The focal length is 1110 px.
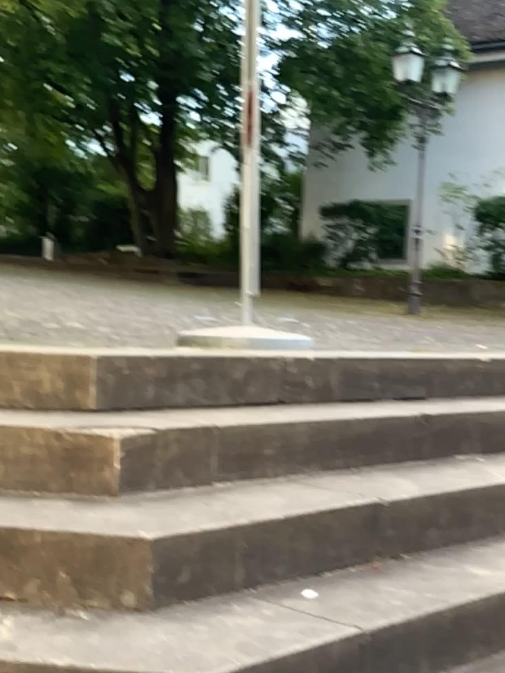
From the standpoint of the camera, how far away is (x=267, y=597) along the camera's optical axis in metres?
2.13

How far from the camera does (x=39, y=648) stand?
180 centimetres

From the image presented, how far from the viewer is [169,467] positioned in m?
2.60

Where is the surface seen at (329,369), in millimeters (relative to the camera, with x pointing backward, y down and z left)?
(-3439, 100, -240)

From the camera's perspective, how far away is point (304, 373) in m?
3.33

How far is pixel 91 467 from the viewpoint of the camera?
8.09ft

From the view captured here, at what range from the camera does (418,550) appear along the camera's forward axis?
2662 millimetres

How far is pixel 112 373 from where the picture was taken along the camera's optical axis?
2.88 metres

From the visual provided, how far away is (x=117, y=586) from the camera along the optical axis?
2.05 metres

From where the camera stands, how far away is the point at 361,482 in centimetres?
286
